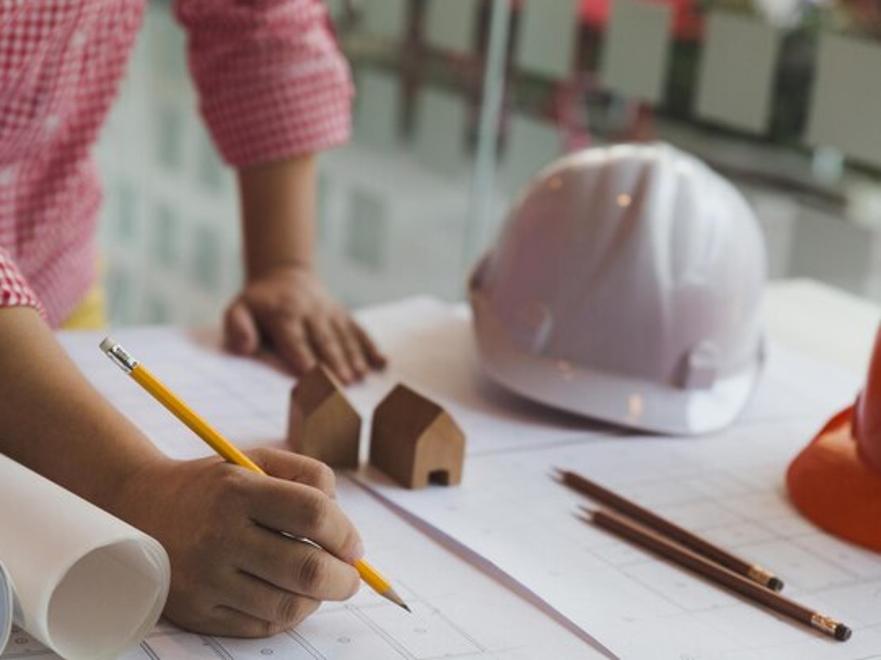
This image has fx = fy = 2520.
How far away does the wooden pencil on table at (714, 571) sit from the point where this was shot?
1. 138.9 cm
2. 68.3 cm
1
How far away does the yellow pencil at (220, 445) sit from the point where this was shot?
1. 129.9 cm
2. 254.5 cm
1
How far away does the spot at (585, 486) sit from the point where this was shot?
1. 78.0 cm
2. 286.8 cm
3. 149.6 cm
3
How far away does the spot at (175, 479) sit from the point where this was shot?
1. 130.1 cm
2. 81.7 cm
1
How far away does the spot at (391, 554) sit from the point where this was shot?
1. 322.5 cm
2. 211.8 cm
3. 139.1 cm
3
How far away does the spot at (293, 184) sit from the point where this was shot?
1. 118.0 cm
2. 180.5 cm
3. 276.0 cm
2
